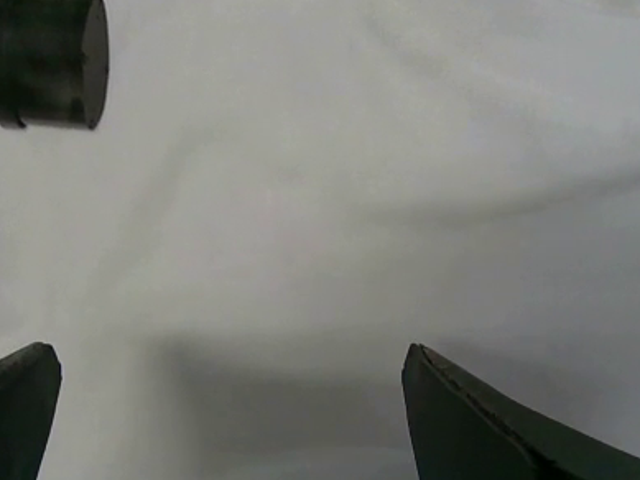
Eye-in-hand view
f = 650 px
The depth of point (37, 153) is 0.185 metres.
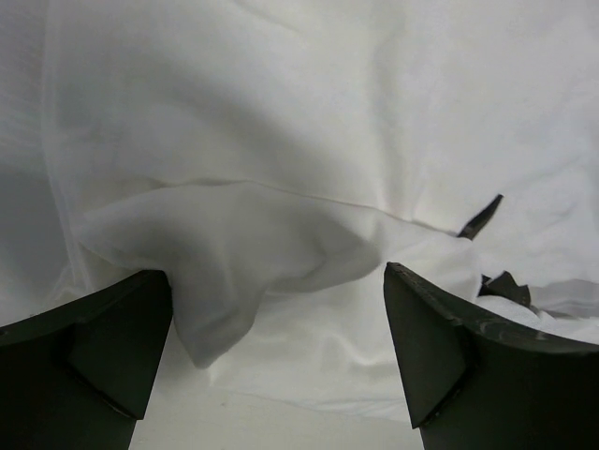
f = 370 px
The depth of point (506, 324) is 0.084 metres.
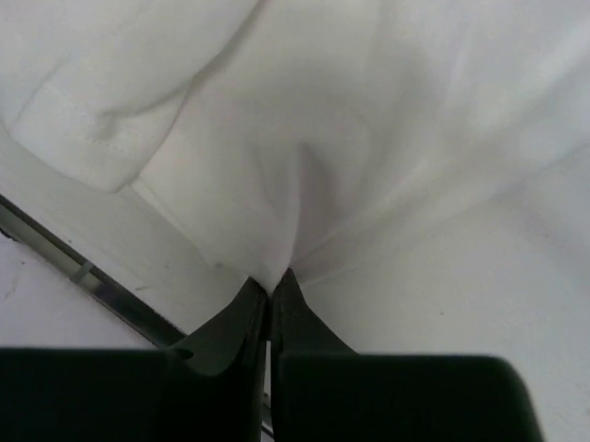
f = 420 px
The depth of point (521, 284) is 0.146 metres.
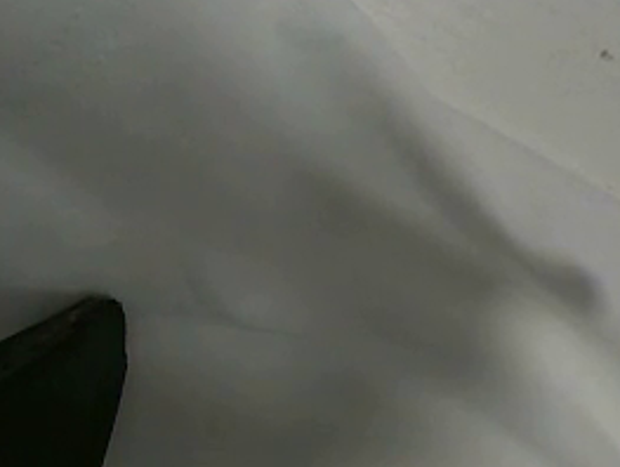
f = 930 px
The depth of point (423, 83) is 0.156 metres.
